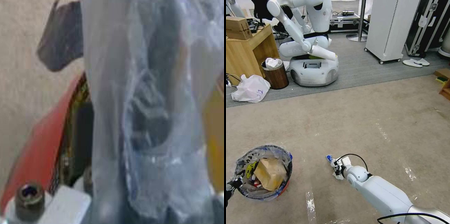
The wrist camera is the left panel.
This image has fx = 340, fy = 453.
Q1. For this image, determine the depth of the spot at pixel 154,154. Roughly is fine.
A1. around 9 cm

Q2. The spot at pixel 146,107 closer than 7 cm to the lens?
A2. nope

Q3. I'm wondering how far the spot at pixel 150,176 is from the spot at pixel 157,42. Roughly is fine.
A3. around 3 cm

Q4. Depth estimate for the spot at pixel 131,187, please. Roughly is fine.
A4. around 9 cm

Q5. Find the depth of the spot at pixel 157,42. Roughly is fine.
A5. around 9 cm

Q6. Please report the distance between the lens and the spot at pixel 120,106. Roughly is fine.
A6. around 10 cm

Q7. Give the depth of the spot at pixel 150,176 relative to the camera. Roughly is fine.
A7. around 9 cm

